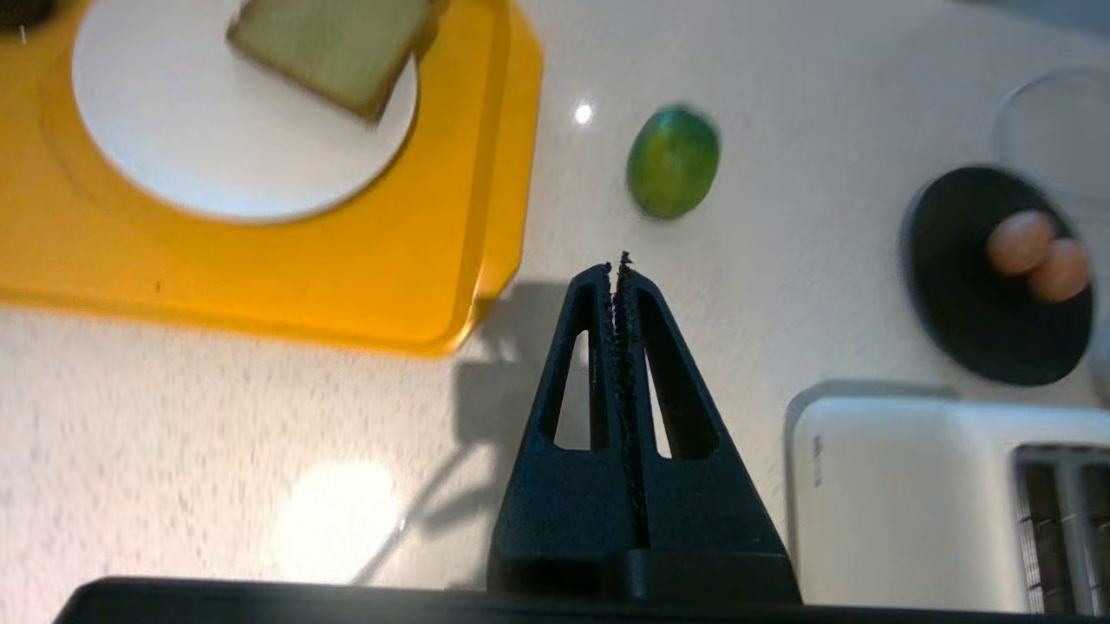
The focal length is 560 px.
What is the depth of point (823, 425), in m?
0.401
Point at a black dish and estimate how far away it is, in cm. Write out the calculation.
Position in the image: (971, 295)
Opposite edges: (954, 169), (1035, 385)
Size in pixels = sqrt((1035 - 954)^2 + (385 - 169)^2) = 231 px
Real size: about 19.1 cm
Distance from the camera = focal length * real size / size in pixels = 560 * 19.1 / 231 = 46.3 cm
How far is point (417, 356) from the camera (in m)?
0.359
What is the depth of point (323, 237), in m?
0.367
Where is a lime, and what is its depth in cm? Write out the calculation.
Position in the image: (673, 162)
Opposite edges: (647, 216), (698, 112)
Size in pixels = sqrt((698 - 647)^2 + (216 - 112)^2) = 116 px
Real size: about 7.7 cm
Distance from the camera = focal length * real size / size in pixels = 560 * 7.7 / 116 = 37.2 cm
